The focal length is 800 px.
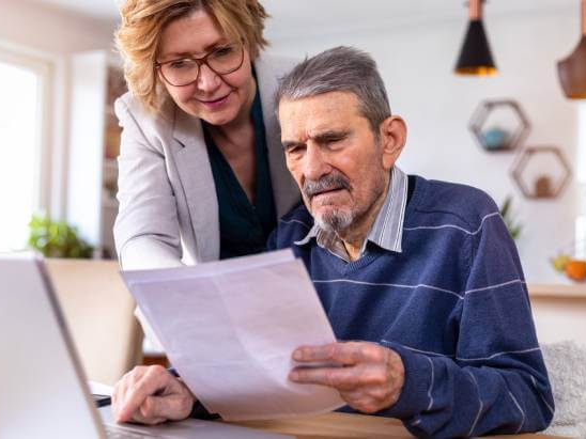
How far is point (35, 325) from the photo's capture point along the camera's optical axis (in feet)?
2.52

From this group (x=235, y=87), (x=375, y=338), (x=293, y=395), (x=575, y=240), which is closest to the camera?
(x=293, y=395)

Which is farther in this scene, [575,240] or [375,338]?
[575,240]

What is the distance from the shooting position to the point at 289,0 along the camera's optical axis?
6.02 metres

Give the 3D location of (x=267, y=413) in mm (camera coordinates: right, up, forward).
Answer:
(-33, -256, 1057)

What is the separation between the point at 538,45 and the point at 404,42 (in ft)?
3.59

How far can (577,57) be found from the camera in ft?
11.9

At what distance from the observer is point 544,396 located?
117 cm

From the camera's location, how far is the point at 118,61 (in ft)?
20.6

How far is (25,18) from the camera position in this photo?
19.6 feet

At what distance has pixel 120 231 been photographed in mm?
1712

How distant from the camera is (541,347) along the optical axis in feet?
4.63

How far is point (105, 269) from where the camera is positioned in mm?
1994

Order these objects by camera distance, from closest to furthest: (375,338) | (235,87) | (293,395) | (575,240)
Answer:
1. (293,395)
2. (375,338)
3. (235,87)
4. (575,240)

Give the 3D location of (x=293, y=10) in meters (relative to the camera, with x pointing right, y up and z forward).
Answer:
(0.00, 1.65, 6.31)

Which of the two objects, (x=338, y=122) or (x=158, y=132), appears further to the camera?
(x=158, y=132)

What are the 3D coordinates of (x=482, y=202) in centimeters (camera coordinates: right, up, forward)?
(32, 3, 134)

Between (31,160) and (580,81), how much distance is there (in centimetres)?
416

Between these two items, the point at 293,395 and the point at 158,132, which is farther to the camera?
the point at 158,132

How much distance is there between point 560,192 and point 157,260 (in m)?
4.93

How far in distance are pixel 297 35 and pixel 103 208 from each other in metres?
2.29

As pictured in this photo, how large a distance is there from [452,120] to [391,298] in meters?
5.19

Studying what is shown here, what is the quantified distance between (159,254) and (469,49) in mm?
3492
